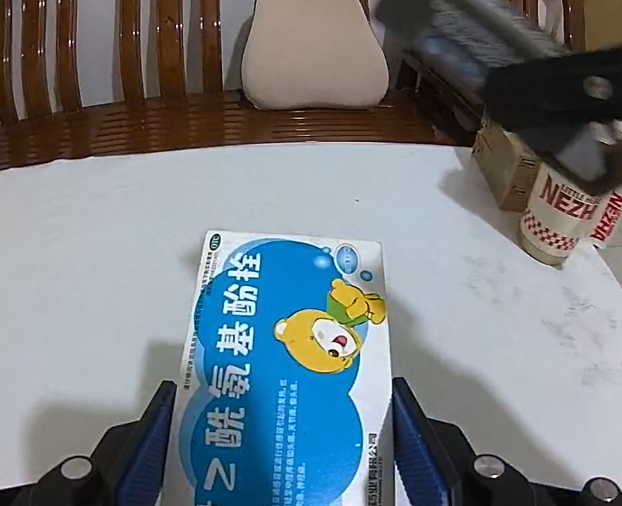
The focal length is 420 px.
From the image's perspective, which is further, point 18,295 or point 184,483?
point 18,295

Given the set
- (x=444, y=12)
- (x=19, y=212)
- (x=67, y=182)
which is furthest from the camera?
(x=67, y=182)

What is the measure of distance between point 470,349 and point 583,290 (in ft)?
0.566

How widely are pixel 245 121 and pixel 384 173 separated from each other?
2.196 ft

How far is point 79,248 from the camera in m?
0.357

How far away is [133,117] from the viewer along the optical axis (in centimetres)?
106.2

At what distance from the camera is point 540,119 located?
0.290 feet

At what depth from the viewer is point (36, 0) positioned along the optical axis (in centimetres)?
93.0

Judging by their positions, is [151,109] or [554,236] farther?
[151,109]

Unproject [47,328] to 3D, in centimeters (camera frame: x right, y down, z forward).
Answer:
(-21.6, 5.9, 28.7)

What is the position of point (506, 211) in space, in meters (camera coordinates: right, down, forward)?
(0.230, -0.052, 0.448)

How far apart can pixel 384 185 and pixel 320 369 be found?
1.245 ft

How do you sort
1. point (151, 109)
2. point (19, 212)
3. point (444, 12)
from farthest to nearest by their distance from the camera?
1. point (151, 109)
2. point (19, 212)
3. point (444, 12)

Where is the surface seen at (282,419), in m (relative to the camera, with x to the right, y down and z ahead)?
(-0.007, 0.042, 0.099)

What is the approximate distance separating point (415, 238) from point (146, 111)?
0.991 meters

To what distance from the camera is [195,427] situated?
9.6 cm

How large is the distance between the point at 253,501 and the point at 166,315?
0.247m

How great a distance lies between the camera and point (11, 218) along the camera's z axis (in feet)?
1.260

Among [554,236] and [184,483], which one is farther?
[554,236]

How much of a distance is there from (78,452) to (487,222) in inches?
17.25

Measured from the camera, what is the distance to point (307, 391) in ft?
0.343

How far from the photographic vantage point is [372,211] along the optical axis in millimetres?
425

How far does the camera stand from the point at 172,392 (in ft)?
0.335
